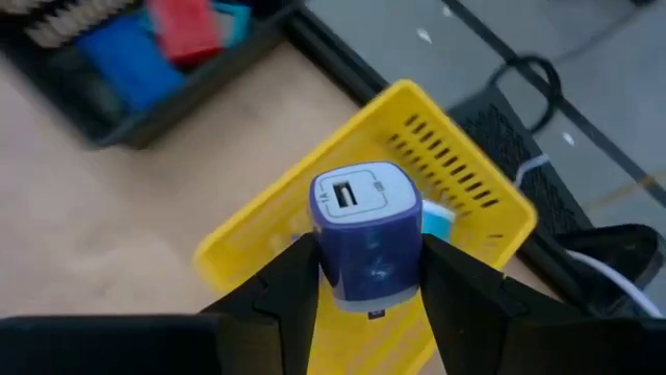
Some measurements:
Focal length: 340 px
which nearer pixel [463, 329] vs the yellow tray at [458, 172]: Pixel [463, 329]
which nearer pixel [436, 228] vs pixel [562, 210]: Pixel [436, 228]
which nearer the blue block at [131, 60] vs pixel [610, 186]: The blue block at [131, 60]
which nearer pixel [530, 20] vs pixel [380, 191]: Pixel [380, 191]
real distance the yellow tray at [458, 172] to the blue block at [131, 60]: 217 mm
pixel [173, 301] distance to camera: 199 mm
distance between pixel [173, 301] and pixel [530, 20]: 1741 mm
